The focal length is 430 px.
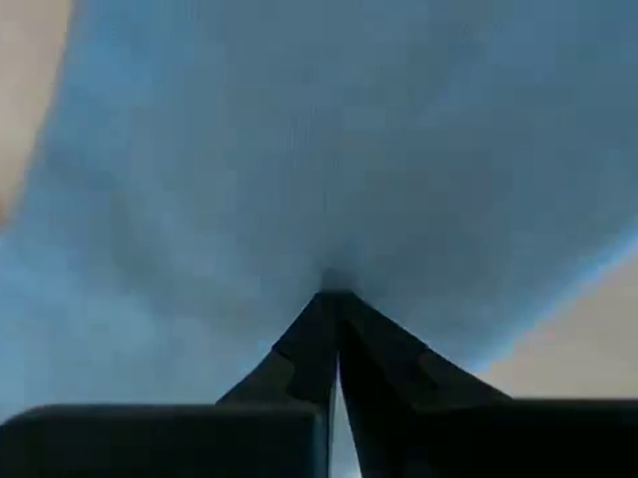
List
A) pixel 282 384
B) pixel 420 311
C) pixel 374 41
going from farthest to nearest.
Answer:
pixel 420 311, pixel 374 41, pixel 282 384

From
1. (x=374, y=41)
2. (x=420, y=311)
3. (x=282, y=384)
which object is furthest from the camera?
(x=420, y=311)

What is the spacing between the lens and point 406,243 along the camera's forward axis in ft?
0.327

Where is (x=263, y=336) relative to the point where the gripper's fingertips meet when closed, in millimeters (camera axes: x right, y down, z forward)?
(-19, 7, 4)

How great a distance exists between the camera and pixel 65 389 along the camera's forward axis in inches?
4.96

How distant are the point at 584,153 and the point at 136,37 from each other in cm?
9.3

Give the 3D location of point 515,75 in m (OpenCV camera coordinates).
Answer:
(0.037, -0.031, 0.084)

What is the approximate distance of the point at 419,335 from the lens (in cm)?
11.0

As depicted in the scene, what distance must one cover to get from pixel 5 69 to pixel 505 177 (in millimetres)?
108

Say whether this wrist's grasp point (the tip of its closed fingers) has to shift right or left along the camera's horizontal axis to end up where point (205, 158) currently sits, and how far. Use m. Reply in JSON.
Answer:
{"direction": "left", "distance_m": 0.030}

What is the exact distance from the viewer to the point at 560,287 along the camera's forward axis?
0.102 meters

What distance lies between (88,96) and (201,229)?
0.037 m

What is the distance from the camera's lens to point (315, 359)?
0.070m

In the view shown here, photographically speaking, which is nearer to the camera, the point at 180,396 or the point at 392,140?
the point at 392,140

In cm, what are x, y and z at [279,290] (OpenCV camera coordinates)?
(-1.0, 1.3, 10.7)

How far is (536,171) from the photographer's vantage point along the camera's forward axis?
91 mm

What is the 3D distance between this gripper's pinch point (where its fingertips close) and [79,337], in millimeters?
73

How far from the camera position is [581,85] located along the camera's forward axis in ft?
0.275

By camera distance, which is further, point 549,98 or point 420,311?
point 420,311

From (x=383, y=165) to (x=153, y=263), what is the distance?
60 millimetres

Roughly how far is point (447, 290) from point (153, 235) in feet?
0.235

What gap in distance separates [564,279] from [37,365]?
0.144 m

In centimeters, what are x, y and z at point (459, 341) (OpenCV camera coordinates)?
(3.5, 2.6, 11.0)

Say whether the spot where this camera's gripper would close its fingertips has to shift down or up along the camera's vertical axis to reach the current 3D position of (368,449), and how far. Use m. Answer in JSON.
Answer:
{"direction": "down", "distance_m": 0.020}

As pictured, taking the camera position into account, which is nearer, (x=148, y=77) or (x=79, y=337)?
(x=148, y=77)

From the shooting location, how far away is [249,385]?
0.061m

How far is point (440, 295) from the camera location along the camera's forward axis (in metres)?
0.105
